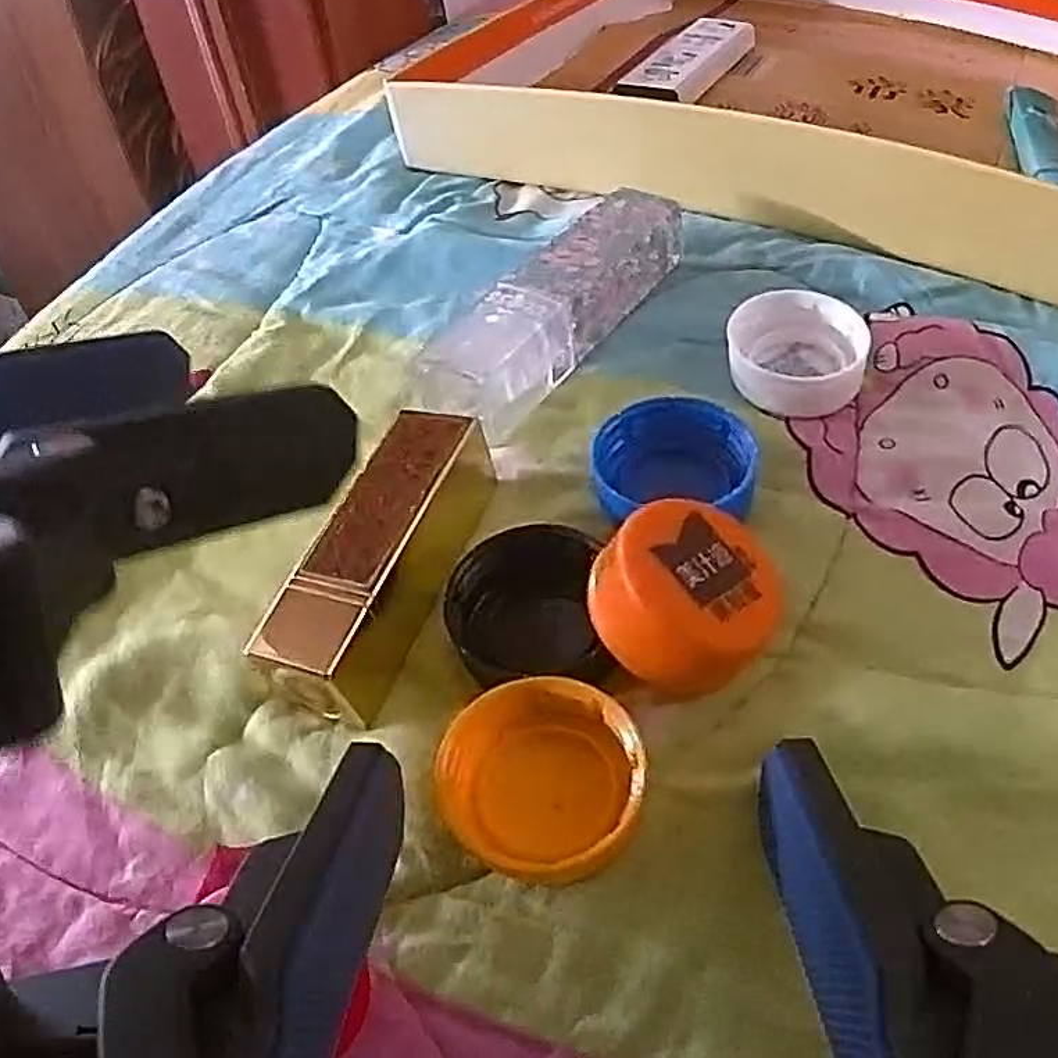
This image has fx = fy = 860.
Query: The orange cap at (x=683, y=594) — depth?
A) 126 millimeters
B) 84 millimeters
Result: A
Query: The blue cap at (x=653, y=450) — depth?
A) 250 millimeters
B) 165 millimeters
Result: B
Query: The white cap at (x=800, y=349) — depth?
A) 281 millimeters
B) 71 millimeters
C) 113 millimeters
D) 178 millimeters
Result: D
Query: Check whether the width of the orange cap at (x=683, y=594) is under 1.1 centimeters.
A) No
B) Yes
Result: A
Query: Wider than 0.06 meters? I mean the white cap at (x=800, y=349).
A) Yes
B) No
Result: B
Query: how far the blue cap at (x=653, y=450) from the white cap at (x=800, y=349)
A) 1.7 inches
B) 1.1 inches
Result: A
